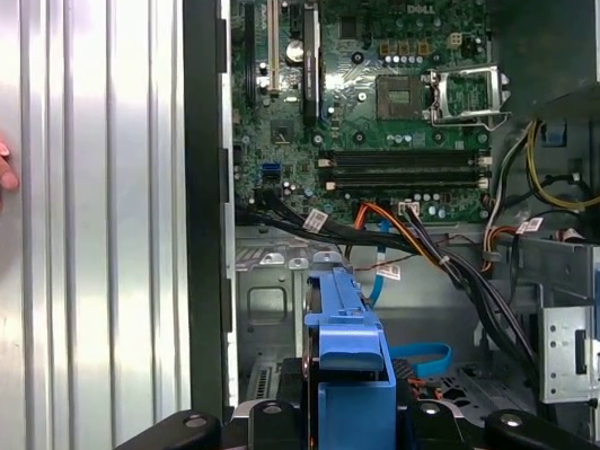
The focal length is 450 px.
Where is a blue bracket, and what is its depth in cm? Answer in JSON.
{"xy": [355, 407], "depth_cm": 12.3}
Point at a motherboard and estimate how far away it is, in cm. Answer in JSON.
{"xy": [353, 55], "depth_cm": 42.1}
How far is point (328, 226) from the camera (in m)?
0.352
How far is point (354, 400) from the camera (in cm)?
12.3
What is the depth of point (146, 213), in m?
0.428
